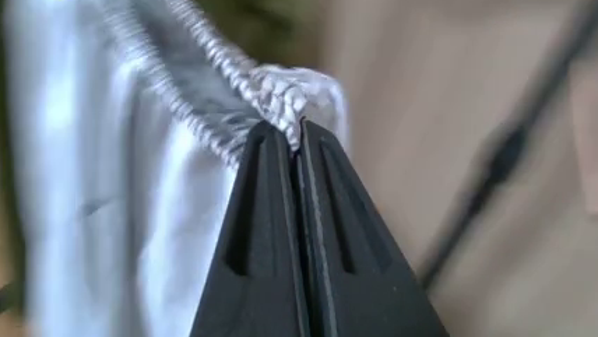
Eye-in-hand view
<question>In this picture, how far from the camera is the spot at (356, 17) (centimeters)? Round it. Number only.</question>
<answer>66</answer>
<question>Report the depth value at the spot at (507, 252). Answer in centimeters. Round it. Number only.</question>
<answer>77</answer>
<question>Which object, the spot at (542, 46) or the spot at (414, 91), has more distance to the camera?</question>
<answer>spot at (414, 91)</answer>
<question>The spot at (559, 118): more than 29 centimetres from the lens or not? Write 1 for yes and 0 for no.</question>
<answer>1</answer>
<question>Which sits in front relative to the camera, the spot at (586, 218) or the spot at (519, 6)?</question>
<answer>spot at (519, 6)</answer>
